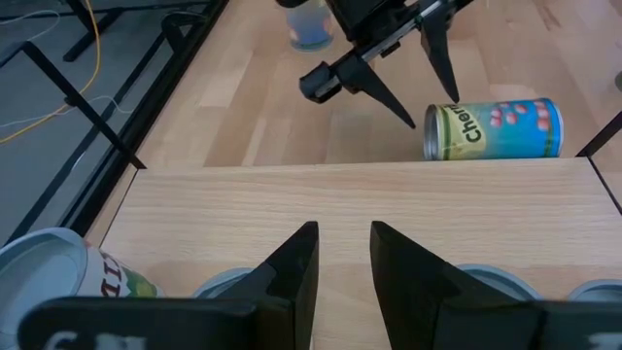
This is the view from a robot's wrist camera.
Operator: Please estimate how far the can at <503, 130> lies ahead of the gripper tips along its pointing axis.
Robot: approximately 16.2 centimeters
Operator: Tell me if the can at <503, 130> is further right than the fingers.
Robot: yes
